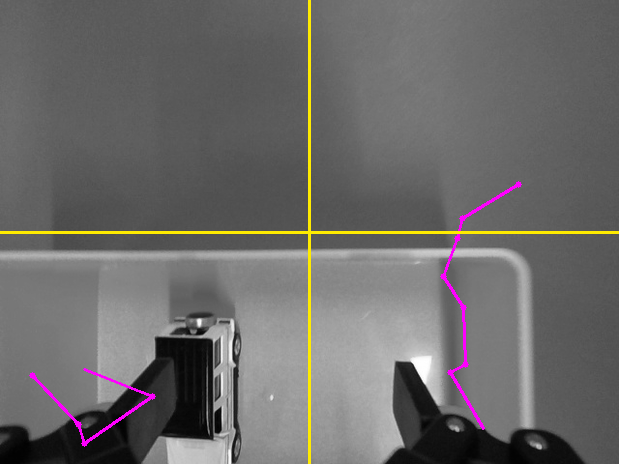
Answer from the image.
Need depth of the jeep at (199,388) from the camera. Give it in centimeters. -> 23.6
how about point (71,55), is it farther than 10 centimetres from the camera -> Yes
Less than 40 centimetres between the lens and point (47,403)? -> Yes
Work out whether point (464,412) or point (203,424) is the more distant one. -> point (203,424)
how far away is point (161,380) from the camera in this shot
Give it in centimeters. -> 13.6
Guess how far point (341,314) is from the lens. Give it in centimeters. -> 30.1
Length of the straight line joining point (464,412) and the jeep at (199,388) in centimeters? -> 15.6
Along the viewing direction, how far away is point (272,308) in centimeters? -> 30.6
